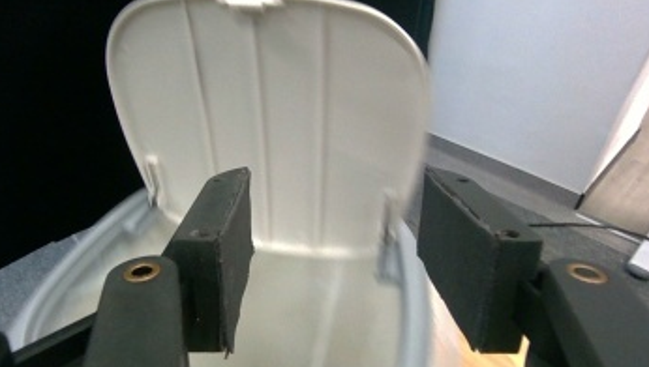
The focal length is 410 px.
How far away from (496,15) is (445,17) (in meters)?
0.20

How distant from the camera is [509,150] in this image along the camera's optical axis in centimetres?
171.4

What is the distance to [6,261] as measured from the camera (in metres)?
1.12

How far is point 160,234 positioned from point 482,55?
1620 millimetres

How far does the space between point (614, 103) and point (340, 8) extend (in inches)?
61.54

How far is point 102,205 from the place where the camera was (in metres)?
1.26

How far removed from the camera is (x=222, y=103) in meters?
0.21

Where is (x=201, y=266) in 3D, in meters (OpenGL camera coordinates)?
(-0.022, -0.015, -0.072)

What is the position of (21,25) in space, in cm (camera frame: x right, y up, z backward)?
(-70.9, 37.1, -90.2)

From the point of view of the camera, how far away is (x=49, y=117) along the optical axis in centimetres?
103.2

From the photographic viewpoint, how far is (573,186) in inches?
63.40

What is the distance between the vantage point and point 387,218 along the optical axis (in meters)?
0.23

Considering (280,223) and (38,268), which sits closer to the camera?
(280,223)

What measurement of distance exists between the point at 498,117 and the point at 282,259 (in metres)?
1.63

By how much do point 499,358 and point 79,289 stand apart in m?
0.41

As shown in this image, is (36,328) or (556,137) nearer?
(36,328)

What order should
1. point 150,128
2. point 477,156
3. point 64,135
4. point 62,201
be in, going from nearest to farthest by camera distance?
point 150,128 < point 64,135 < point 62,201 < point 477,156

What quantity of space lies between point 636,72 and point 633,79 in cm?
2.4

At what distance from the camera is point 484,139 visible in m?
1.77

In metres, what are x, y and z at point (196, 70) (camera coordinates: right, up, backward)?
(-0.065, 0.057, -0.200)

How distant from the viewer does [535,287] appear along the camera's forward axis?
73mm

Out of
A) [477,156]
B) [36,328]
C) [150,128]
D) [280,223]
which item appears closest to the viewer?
[36,328]
